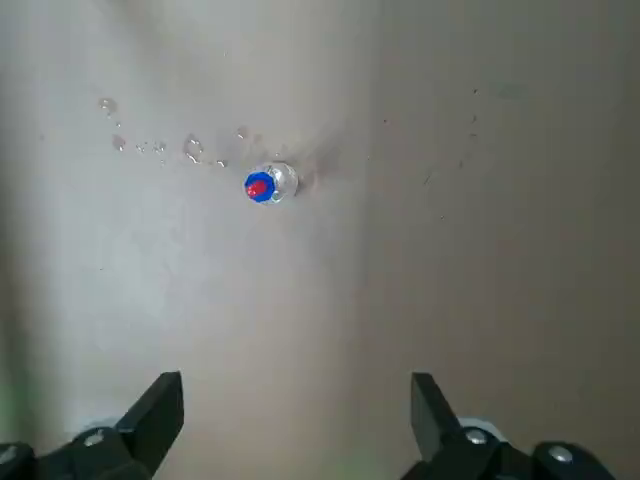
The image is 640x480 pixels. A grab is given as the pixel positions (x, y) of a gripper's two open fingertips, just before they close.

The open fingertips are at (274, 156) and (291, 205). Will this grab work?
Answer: No

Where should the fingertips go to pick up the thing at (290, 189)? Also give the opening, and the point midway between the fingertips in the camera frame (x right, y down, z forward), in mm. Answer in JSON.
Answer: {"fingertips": [[262, 160], [276, 209]], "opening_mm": 62, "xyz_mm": [-64, -69, 478]}

